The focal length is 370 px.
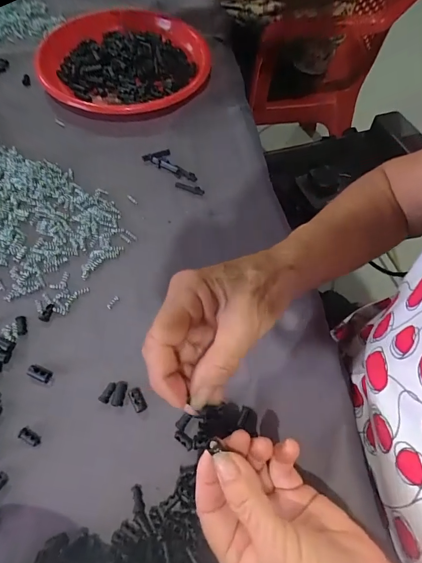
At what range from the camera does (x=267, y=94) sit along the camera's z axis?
0.752 meters

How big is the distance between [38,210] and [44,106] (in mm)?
170

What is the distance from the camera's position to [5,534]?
25.2cm

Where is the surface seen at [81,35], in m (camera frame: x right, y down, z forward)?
(-0.187, -0.357, 0.539)

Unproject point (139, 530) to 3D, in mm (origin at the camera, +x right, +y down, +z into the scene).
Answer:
(-50, 175, 254)

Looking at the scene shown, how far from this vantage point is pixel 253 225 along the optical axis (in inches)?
15.79

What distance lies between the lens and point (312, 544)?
192 millimetres

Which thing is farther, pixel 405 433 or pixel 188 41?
pixel 188 41

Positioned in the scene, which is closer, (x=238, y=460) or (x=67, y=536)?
(x=238, y=460)

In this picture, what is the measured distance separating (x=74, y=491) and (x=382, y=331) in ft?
0.846

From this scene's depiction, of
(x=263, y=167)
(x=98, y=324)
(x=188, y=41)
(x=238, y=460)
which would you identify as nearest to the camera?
(x=238, y=460)

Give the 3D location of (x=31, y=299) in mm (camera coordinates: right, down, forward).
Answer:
(-166, 17, 340)

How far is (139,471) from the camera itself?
0.283m

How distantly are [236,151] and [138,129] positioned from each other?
12.2 cm

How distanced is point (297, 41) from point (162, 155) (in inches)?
14.98

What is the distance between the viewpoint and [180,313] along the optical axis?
0.709 ft

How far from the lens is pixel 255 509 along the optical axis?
0.195m

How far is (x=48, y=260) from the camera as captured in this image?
1.180 feet

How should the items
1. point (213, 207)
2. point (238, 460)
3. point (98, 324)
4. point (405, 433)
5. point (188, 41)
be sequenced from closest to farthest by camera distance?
1. point (238, 460)
2. point (405, 433)
3. point (98, 324)
4. point (213, 207)
5. point (188, 41)

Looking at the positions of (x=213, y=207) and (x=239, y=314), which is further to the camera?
(x=213, y=207)

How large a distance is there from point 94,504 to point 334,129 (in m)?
0.937

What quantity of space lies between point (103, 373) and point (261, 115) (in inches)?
25.40

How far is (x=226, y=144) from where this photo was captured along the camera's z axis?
0.455m
